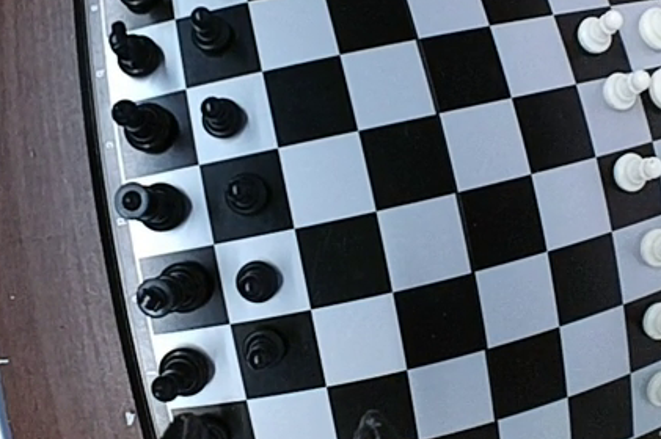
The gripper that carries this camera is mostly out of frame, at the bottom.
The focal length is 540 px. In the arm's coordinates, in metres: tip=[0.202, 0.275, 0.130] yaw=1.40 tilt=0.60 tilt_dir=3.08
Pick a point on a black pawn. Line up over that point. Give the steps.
Black pawn: at (222, 115)
Going straight down, the gripper lands at: (299, 344)
Error right in the picture ≈ -0.026 m
Error up in the picture ≈ 0.087 m
Picture right, in the arm's axes = (cos(yaw), sin(yaw)) = (cos(1.40), sin(1.40)) = (0.170, 0.985)
Picture up, in the arm's axes = (-sin(yaw), cos(yaw)) = (-0.985, 0.170)
Move = error right × picture right + error up × picture up = -0.026 × (0.170, 0.985) + 0.087 × (-0.985, 0.170) = (-0.090, -0.011) m
Target = tip + move = (0.202, 0.275) + (-0.090, -0.011) = (0.112, 0.264) m
Distance to move = √((-0.090)² + (-0.011)²) = 0.091 m
Lined up already (within 0.02 m)? 0.091 ≥ 0.02, so no
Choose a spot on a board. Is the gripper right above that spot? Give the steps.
Board: at (448, 229)
Going straight down, the gripper lands at: (299, 344)
Error right in the picture ≈ 0.059 m
Error up in the picture ≈ 0.042 m
Picture right, in the arm's axes = (cos(yaw), sin(yaw)) = (cos(1.40), sin(1.40)) = (0.170, 0.985)
Picture up, in the arm's axes = (-sin(yaw), cos(yaw)) = (-0.985, 0.170)
Move = error right × picture right + error up × picture up = 0.059 × (0.170, 0.985) + 0.042 × (-0.985, 0.170) = (-0.031, 0.065) m
Target = tip + move = (0.202, 0.275) + (-0.031, 0.065) = (0.171, 0.340) m
Distance to move = √((-0.031)² + 0.065²) = 0.072 m
Lined up (within 0.02 m)? 0.072 ≥ 0.02, so no
